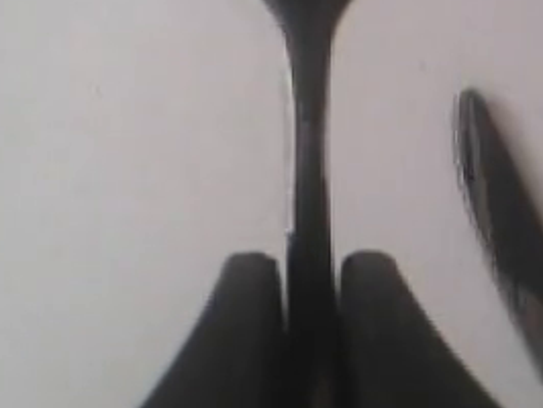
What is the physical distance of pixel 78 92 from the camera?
0.924 ft

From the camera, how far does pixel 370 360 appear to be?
0.101 metres

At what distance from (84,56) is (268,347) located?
18.4 centimetres

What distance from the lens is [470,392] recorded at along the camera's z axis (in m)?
0.096

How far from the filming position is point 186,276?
0.276 meters

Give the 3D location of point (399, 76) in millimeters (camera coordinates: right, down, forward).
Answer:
(33, -33, 259)

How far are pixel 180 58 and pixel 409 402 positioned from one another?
19.3 centimetres

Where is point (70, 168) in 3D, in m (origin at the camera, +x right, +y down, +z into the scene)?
(-0.056, -0.010, 0.283)

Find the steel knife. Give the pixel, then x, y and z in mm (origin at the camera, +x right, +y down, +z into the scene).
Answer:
[535,286], at (66, 20, 253)

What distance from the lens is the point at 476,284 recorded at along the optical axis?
256 millimetres

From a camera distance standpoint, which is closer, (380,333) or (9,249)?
(380,333)

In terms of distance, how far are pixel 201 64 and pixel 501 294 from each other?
0.327 feet

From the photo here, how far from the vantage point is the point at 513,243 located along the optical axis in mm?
253

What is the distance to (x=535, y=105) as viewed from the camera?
25.0cm

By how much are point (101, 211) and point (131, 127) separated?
2.5 cm

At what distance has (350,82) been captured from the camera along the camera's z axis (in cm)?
26.2
